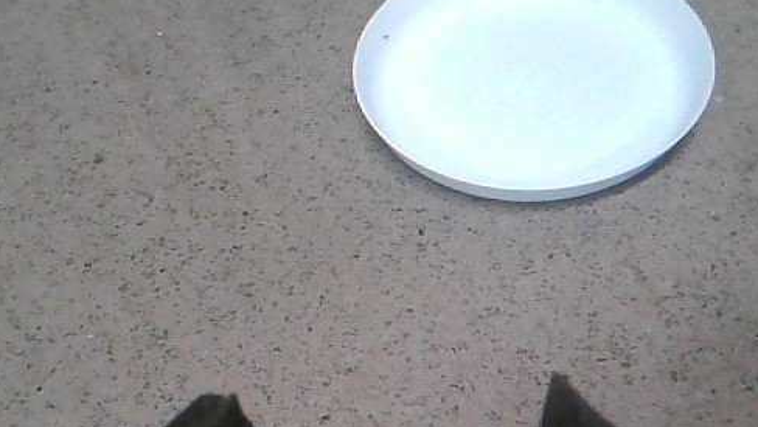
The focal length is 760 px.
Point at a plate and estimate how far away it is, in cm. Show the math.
Position in the image: (527, 73)
Edge pixels: (353, 75), (713, 75)
Size in the image = 713 − 353 = 360 px
Actual size ≈ 18.1 cm
Depth = focal length × actual size ÷ size in the image = 760 × 18.1 ÷ 360 = 38.2 cm
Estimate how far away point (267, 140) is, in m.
0.407
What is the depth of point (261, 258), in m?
0.363
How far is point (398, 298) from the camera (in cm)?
34.3
